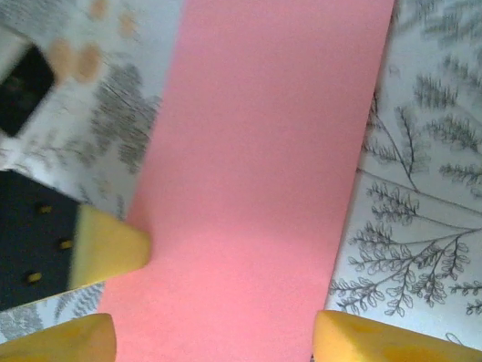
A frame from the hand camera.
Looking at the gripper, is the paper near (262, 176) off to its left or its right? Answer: Right.
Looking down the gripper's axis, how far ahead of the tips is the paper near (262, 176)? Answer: 0.081 metres.
